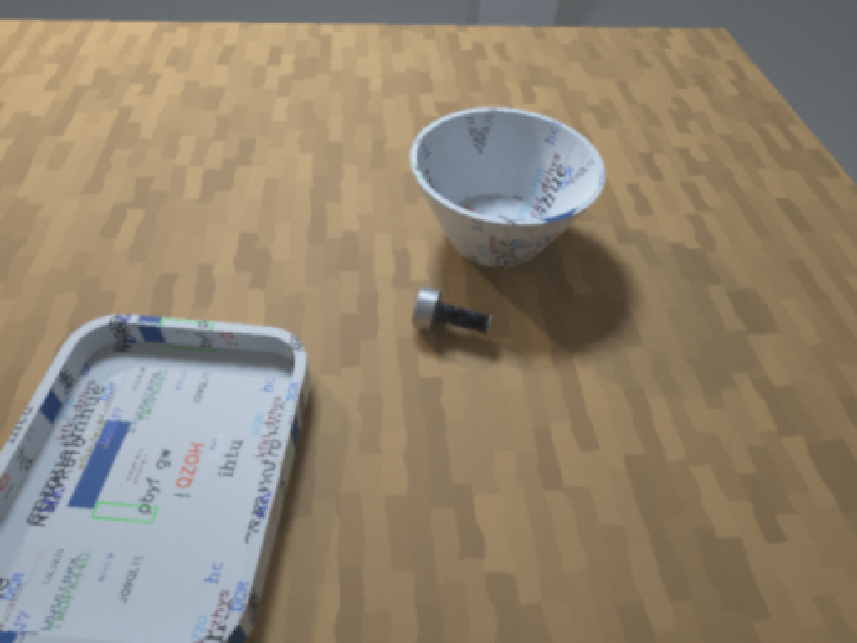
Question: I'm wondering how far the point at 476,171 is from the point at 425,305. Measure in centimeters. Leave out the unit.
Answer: 10

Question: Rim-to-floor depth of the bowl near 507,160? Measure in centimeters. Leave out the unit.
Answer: 4

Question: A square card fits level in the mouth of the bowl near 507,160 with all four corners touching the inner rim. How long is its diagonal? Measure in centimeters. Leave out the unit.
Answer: 9

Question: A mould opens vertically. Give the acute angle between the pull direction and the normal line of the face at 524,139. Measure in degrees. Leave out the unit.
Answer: 67

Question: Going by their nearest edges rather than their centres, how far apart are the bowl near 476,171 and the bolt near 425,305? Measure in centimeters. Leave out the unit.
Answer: 3

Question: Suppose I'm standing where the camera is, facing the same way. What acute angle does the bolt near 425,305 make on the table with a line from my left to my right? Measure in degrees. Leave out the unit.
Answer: 16

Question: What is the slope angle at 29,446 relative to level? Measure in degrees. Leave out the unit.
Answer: 88

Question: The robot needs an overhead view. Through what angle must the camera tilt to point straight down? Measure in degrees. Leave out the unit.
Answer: 41

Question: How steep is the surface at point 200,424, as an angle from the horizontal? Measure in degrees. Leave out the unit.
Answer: 0

